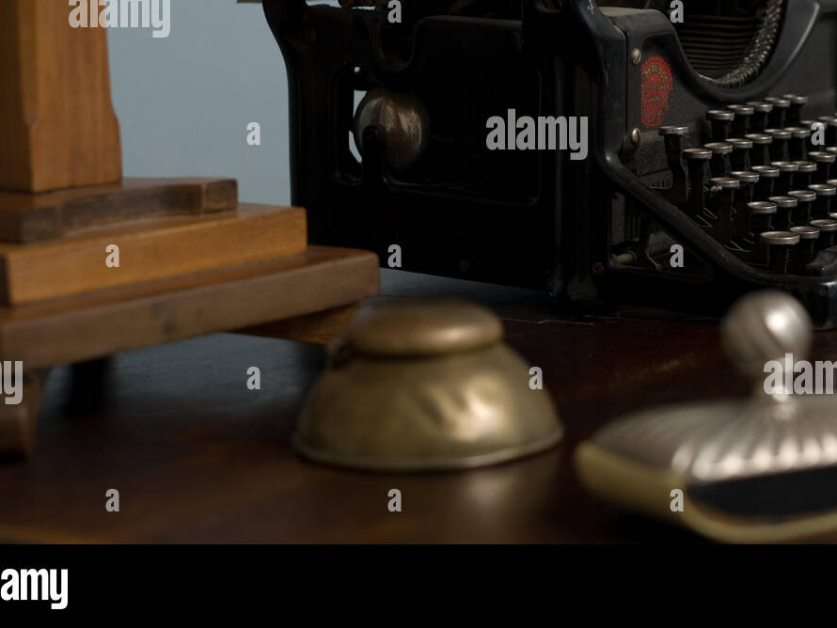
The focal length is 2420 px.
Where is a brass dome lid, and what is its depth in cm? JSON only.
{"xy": [423, 393], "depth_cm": 98.9}
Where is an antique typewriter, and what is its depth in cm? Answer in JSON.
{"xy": [609, 86], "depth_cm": 124.1}
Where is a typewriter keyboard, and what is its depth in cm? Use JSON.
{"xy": [811, 181], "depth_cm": 137.0}
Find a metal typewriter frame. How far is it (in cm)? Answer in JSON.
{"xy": [602, 94], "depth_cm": 123.8}
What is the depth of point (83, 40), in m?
1.08
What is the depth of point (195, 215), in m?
1.10
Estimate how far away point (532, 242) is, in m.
1.27
